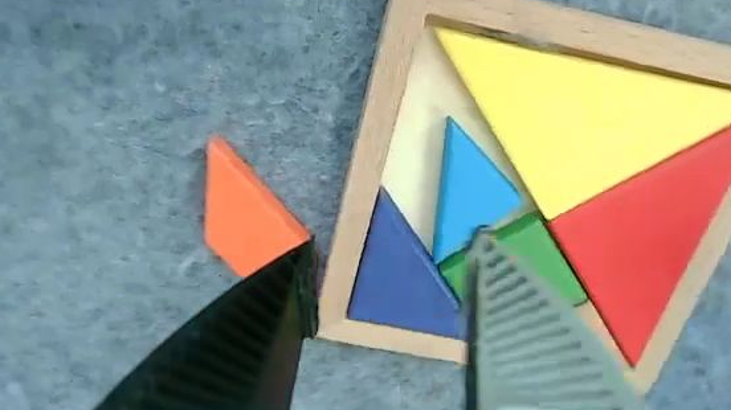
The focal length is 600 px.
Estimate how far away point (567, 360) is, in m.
0.09
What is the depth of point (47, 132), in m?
0.18
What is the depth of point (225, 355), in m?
0.10
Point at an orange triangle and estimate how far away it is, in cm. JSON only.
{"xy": [244, 216], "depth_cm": 18.6}
